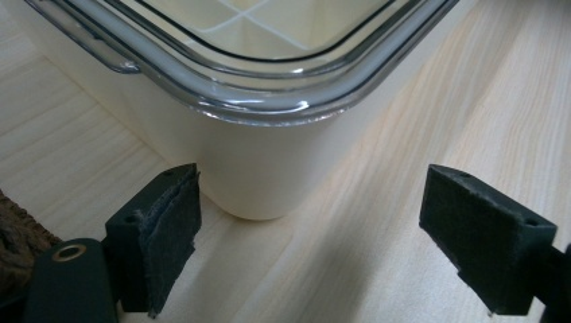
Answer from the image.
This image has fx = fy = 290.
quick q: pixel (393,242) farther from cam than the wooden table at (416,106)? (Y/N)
N
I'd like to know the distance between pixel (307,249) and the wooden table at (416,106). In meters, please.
Just about 0.105 m.
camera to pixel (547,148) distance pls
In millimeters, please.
Pixel (547,148) sits about 157 mm away.
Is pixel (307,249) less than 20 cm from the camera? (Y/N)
Y
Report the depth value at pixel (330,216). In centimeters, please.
12.7 cm.
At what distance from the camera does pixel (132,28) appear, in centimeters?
Its depth is about 7.1 cm.
